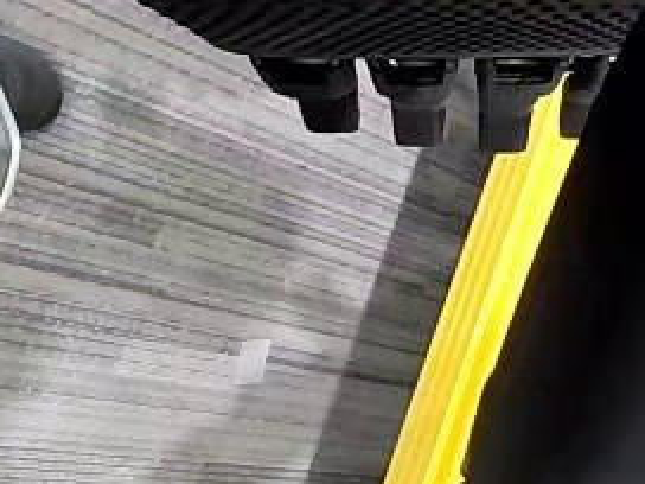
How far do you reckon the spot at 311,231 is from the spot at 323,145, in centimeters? Around 8.0 cm, point to point.
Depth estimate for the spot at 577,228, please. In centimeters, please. Close to 7.5 cm.
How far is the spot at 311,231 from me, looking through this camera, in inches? 26.8 in from the camera.
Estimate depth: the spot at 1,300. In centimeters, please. Maybe 58.8 cm.
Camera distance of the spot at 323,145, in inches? Looks like 26.4 in.
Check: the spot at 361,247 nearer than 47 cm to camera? no
